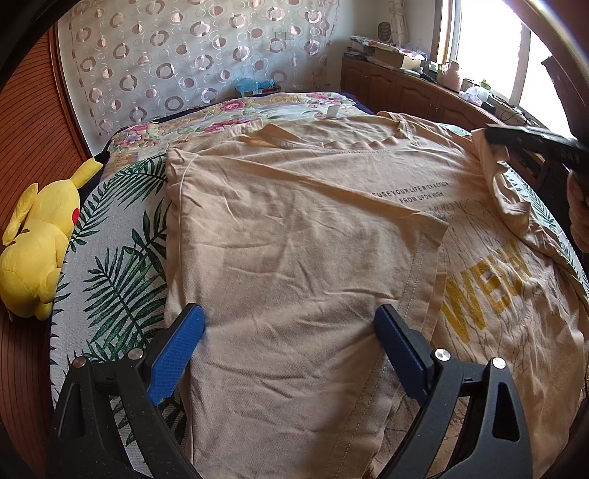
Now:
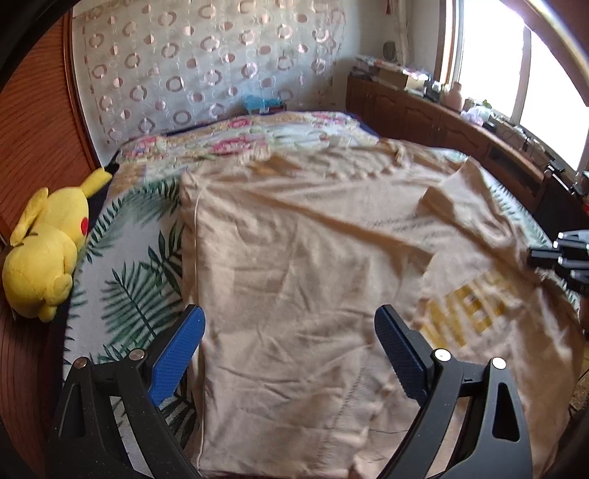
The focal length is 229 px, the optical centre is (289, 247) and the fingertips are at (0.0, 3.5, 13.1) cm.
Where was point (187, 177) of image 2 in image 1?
[174, 153]
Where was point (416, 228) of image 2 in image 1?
[425, 199]
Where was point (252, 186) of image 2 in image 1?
[244, 157]
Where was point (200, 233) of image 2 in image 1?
[185, 209]
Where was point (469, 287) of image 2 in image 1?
[486, 264]
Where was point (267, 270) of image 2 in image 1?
[262, 246]
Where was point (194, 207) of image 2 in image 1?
[179, 182]
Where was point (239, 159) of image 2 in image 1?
[230, 132]
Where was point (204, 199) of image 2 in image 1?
[191, 173]
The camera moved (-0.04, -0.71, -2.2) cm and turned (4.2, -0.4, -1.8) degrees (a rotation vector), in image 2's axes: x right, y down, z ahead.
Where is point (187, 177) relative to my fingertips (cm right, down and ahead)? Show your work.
In image 1: (174, 153)
Lens distortion: too large to triangulate
Depth by eye ≈ 22.6 cm
Right of the camera ≈ -11.2 cm
Down from the camera ≈ -7.8 cm
Offset = (right, down, depth) - fingertips = (-11.2, -7.8, 22.6) - (0.0, 3.5, 13.1) = (-11.2, -11.3, 9.5) cm
Is that point where the fingertips would close? no
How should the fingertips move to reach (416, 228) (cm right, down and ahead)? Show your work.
In image 1: (425, 199)
Lens distortion: too large to triangulate
Depth by eye ≈ 19.7 cm
Right of the camera ≈ 12.4 cm
Down from the camera ≈ -1.9 cm
Offset = (right, down, depth) - fingertips = (12.4, -1.9, 19.7) - (0.0, 3.5, 13.1) = (12.4, -5.4, 6.6) cm
Is that point where the fingertips would close? no
